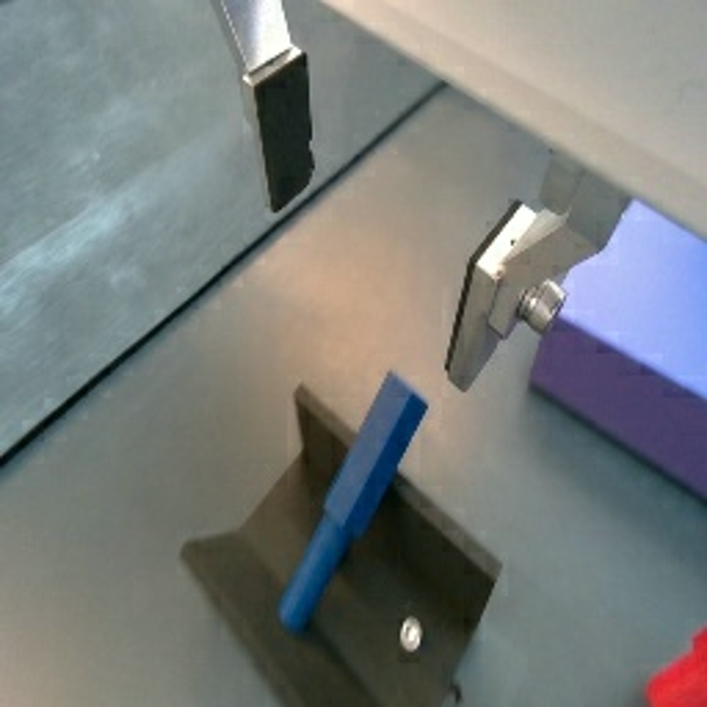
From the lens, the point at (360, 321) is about 32.8 centimeters away.
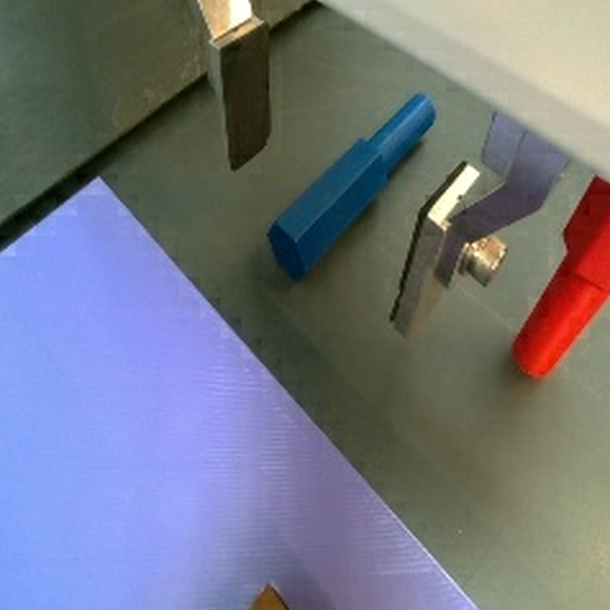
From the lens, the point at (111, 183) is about 19.8 centimeters away.
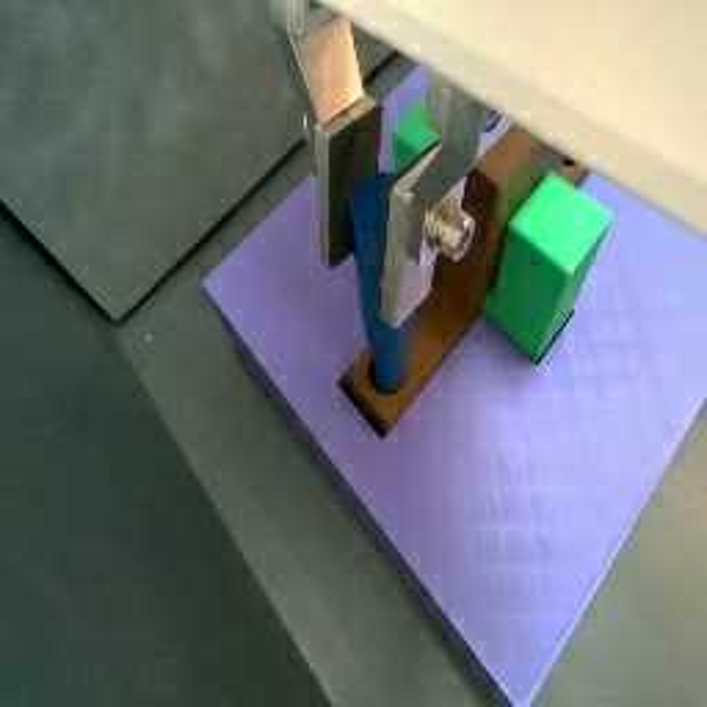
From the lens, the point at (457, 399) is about 21.5 centimeters away.
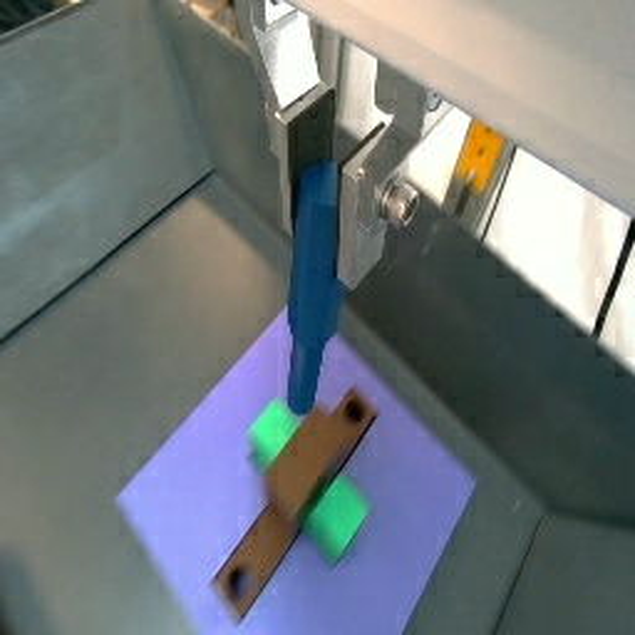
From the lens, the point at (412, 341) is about 44.5 centimeters away.
